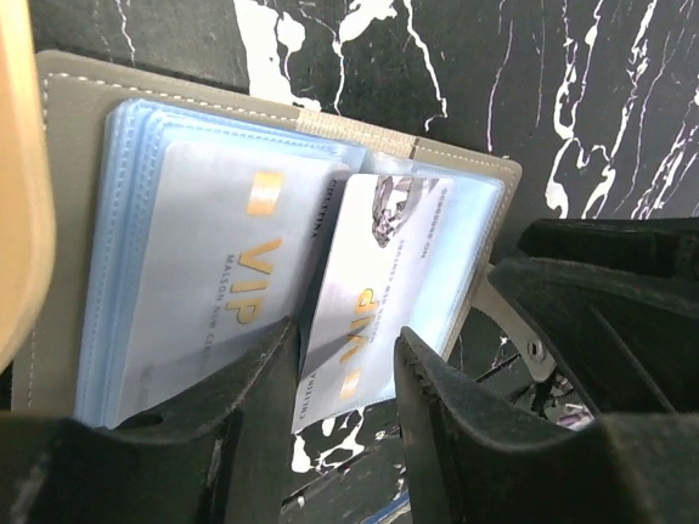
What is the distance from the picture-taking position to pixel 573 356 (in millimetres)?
164

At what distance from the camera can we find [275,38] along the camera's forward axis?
11.4cm

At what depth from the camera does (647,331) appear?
0.465ft

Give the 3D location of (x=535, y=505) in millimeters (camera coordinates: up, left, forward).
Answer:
(-23, -18, 44)

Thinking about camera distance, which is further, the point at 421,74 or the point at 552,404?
the point at 552,404

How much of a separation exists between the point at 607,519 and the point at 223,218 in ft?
0.312

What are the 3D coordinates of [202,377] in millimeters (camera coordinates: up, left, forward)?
(-31, 40, 128)

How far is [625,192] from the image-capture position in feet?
0.898

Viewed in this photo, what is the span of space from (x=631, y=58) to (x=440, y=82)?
12.0 cm

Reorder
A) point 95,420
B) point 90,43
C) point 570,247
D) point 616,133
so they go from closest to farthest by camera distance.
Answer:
point 90,43 < point 95,420 < point 570,247 < point 616,133

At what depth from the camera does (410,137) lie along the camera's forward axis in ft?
0.503

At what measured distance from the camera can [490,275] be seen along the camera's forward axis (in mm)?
174

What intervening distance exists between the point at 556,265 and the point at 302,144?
94mm

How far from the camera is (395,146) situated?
150 millimetres

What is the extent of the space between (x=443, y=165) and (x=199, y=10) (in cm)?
9.3

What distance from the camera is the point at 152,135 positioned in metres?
0.093

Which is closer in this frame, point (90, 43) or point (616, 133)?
point (90, 43)

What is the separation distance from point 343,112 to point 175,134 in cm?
5.4

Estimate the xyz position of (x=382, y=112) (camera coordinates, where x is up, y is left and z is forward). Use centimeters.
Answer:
(4.5, -1.0, 14.3)

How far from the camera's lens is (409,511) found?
29.2 centimetres

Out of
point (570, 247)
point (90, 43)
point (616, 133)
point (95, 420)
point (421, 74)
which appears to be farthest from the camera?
point (616, 133)

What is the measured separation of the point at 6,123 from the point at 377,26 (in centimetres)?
9.9

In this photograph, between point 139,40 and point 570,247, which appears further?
point 570,247
